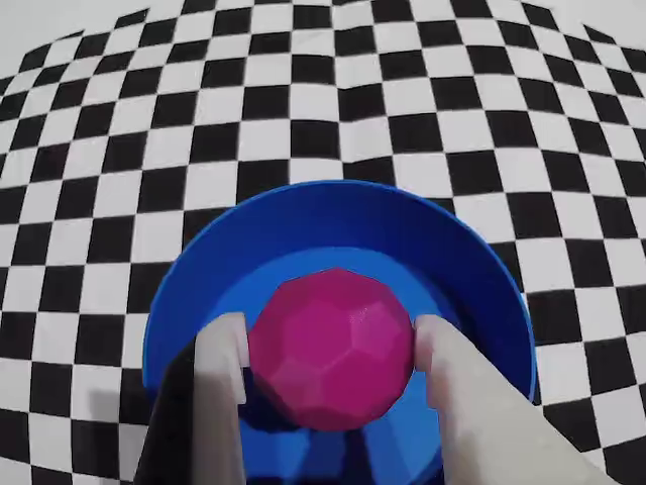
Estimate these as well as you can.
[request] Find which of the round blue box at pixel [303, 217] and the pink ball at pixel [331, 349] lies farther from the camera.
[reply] The round blue box.
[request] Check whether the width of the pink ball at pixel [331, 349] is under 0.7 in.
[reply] Nope.
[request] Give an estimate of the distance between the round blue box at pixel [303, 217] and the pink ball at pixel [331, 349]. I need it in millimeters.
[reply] 63 mm.
